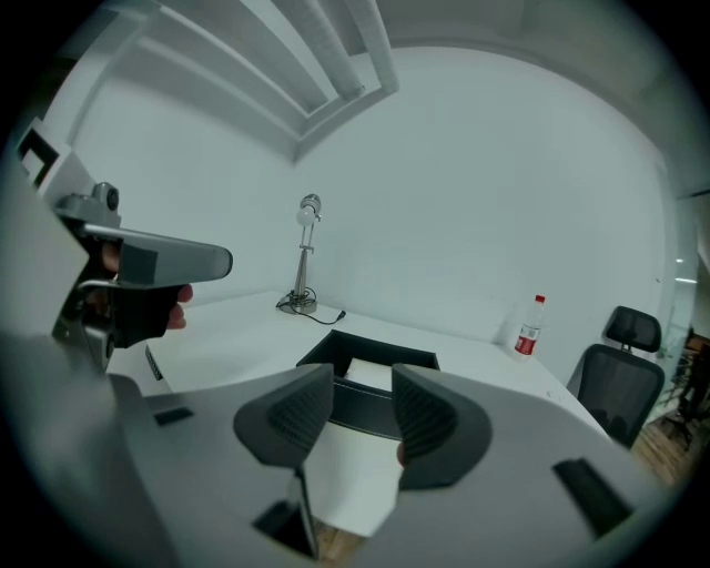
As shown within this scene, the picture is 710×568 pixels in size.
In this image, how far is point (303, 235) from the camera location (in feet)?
1.901

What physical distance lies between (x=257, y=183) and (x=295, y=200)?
203 mm

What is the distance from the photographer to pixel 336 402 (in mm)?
194

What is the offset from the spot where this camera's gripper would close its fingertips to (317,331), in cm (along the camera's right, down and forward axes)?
(-12.0, 9.8, 39.1)

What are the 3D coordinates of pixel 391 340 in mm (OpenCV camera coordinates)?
(101, 181, 505)

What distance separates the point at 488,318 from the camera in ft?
1.727

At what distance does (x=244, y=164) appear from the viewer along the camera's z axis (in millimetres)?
544

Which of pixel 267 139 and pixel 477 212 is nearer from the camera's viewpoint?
pixel 477 212

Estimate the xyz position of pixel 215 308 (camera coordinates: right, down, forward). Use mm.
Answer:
(-512, 96, 489)

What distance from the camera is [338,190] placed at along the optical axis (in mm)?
689

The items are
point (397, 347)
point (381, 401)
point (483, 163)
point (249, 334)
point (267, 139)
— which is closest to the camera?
point (381, 401)

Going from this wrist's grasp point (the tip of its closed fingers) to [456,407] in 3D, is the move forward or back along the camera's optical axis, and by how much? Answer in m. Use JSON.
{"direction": "back", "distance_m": 0.057}

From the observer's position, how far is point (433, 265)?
583 millimetres

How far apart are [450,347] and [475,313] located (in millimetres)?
173

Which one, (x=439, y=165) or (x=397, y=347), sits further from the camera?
(x=439, y=165)

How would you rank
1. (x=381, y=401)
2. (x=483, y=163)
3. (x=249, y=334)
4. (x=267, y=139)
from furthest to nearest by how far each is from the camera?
(x=267, y=139) → (x=483, y=163) → (x=249, y=334) → (x=381, y=401)

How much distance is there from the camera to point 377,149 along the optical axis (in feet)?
1.999

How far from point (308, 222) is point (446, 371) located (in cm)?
52.0

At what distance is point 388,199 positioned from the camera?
61.6 centimetres

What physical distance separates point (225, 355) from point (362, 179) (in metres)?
0.762

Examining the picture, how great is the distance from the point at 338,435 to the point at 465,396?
0.728 ft

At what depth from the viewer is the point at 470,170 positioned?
0.493 metres

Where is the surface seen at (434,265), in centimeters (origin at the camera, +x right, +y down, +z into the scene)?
(27.6, -6.1, 58.1)

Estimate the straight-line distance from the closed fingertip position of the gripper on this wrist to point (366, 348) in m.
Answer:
0.210

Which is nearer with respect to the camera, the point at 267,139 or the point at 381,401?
the point at 381,401

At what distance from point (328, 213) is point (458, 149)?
60.8 cm

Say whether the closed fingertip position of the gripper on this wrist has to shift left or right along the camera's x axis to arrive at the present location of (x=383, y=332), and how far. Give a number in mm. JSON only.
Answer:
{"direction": "right", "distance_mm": 90}
